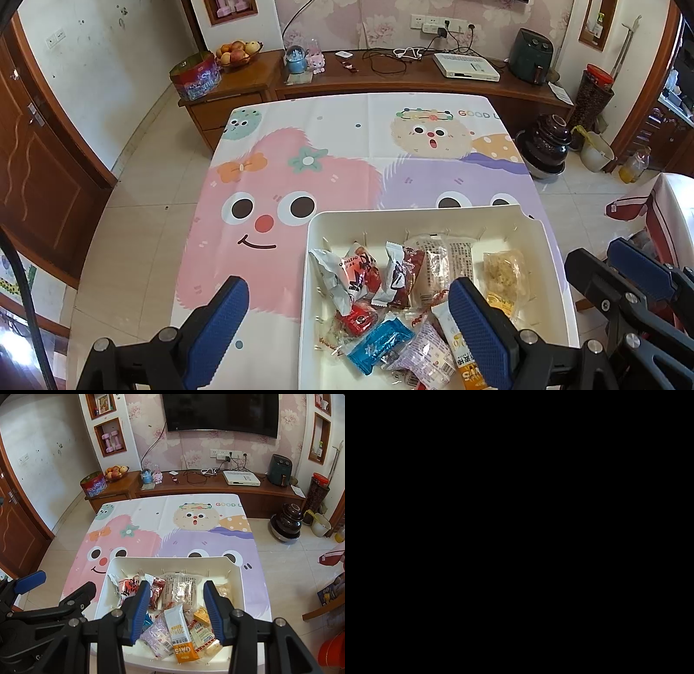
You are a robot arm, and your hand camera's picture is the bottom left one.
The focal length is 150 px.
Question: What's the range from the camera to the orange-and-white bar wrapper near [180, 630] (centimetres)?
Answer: Depth: 24.7 centimetres.

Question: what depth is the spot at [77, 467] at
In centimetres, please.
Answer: Looks like 212.4 centimetres.

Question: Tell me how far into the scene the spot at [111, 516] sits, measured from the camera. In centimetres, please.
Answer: 63.3 centimetres, roughly.

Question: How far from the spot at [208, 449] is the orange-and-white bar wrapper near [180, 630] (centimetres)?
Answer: Looks like 153.7 centimetres.

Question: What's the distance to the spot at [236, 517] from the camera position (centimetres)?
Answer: The spot at [236, 517] sits about 52.2 centimetres away.

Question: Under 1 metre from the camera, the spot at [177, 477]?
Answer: no

